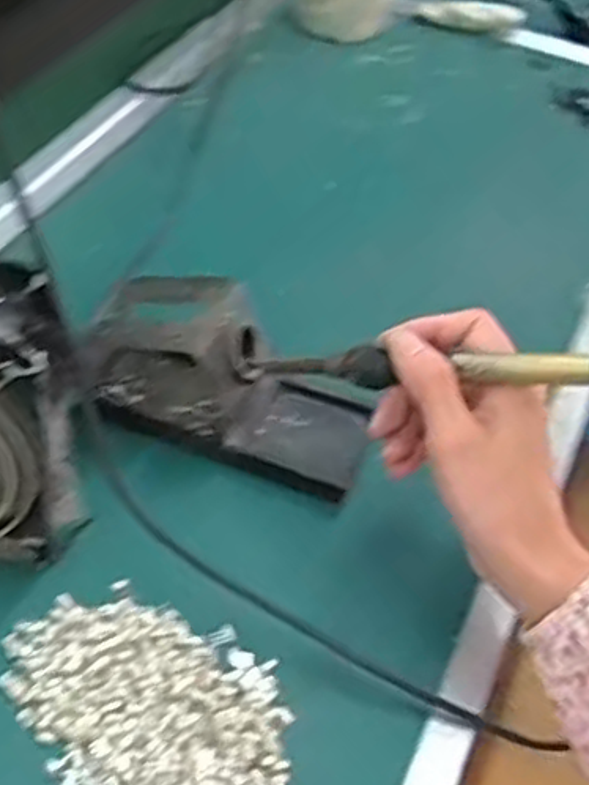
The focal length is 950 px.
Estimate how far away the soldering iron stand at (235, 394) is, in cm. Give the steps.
Endpoints: (84, 334), (368, 438)
Actual span ≈ 16.8 cm
Span in pixels = √((368 − 84)² + (438 − 334)²) = 302 px
Depth = focal length × actual span ÷ span in pixels = 950 × 16.8 ÷ 302 = 52.8 cm
